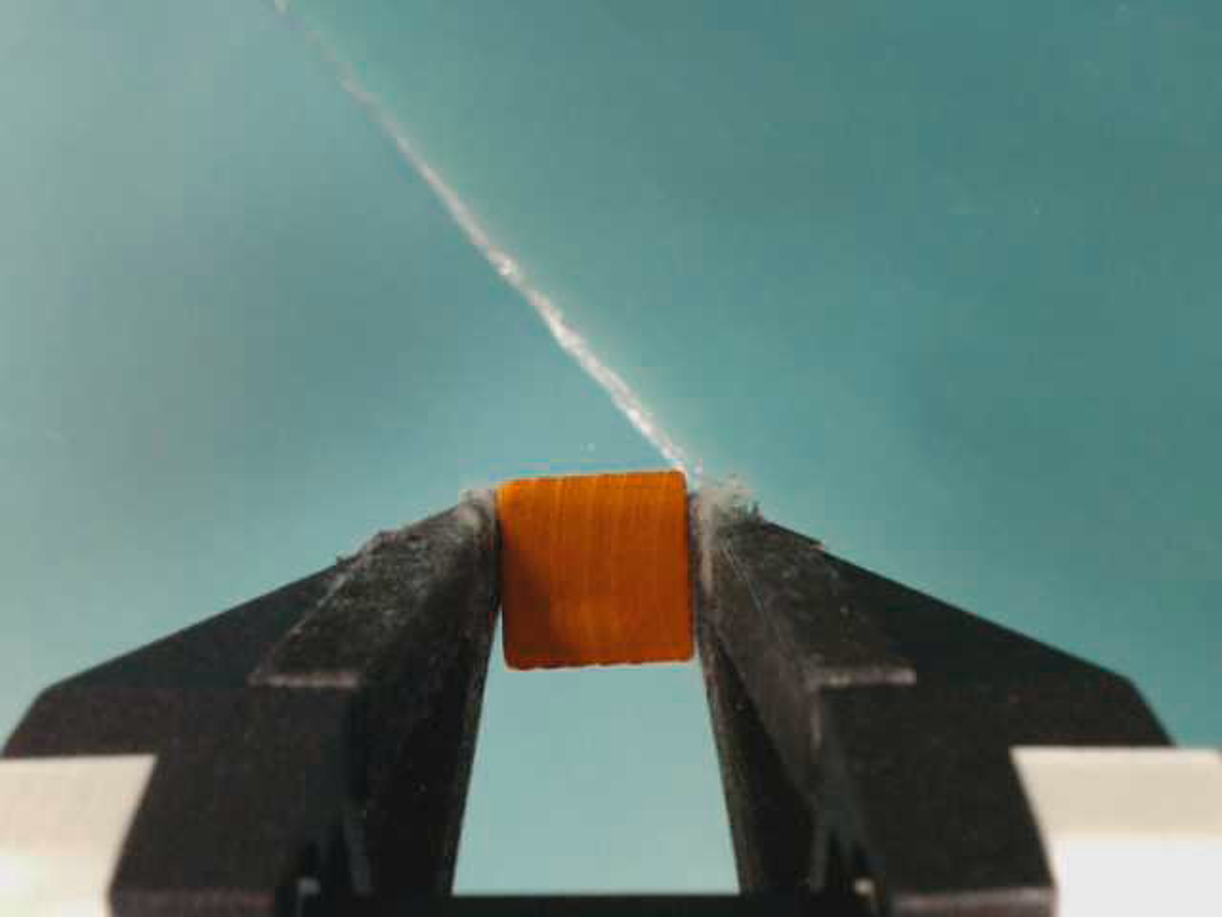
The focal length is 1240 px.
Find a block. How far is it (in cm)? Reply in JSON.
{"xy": [594, 566], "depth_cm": 13.8}
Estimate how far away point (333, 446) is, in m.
0.332
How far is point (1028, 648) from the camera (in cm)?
9.9
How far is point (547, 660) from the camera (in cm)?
13.8
